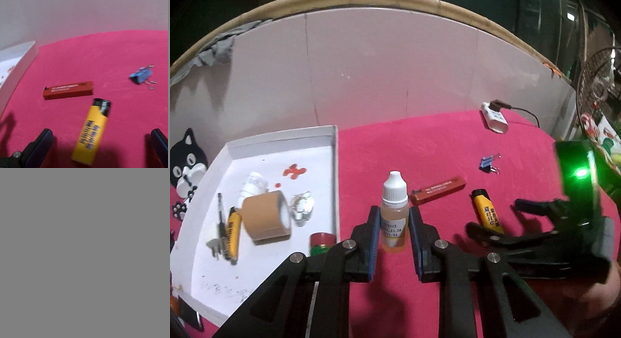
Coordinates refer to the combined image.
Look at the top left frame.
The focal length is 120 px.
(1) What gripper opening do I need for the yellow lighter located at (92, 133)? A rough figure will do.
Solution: 2 cm.
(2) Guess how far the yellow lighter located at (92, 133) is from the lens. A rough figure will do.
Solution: 11 cm.
